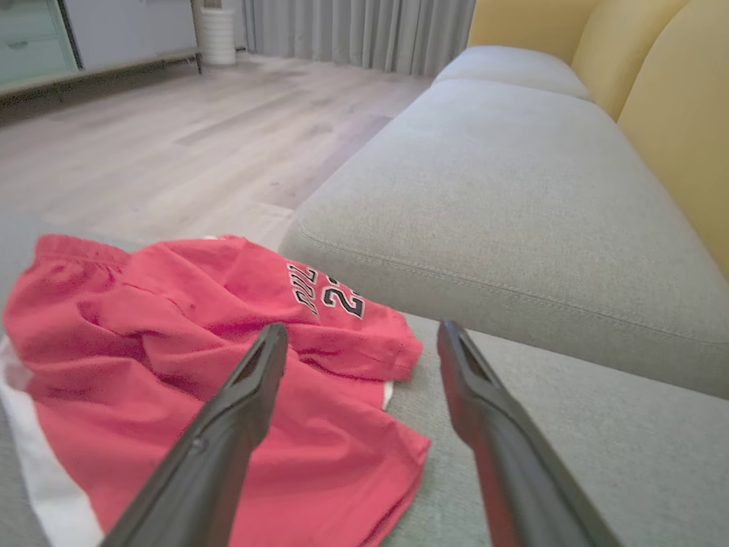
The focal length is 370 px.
Can you tell how far the surface at column 613, row 321 is from the camera? Report lengths in metres. -> 0.378 m
Which one is more in the foreground, the surface at column 11, row 53 or the surface at column 307, row 242? -> The surface at column 307, row 242
From this vantage point, how far off is the surface at column 577, row 319? Report lengths in metres. -> 0.384 m
So how far away from us is the surface at column 222, row 415 in this picture? Report lengths in metres. -> 0.073 m
In terms of distance to the camera, which is greater: the surface at column 247, row 172 or the surface at column 677, row 347? -> The surface at column 247, row 172
What's the 3D distance the surface at column 577, row 319 to the surface at column 307, row 242? Report lengths in metres. -> 0.308 m
